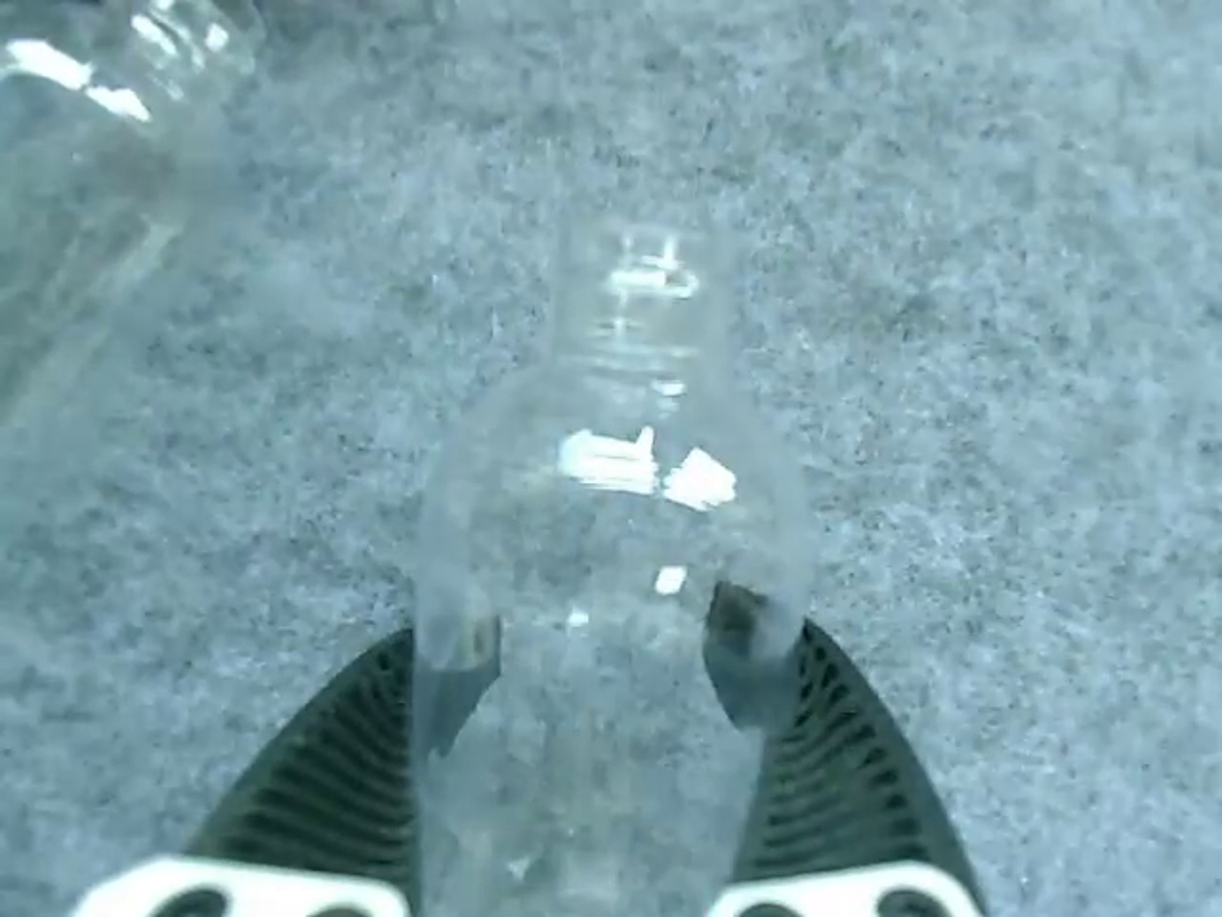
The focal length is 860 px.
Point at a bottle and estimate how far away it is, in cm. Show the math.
Position in the image: (613, 583)
Opposite edges: (419, 568), (804, 568)
Apparent size = 804 - 419 = 385 px
Physical size ≈ 6.3 cm
Distance = focal length * physical size / apparent size = 860 * 6.3 / 385 = 14.1 cm
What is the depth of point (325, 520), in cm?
13.7
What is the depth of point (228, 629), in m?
0.13
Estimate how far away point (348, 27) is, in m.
0.15
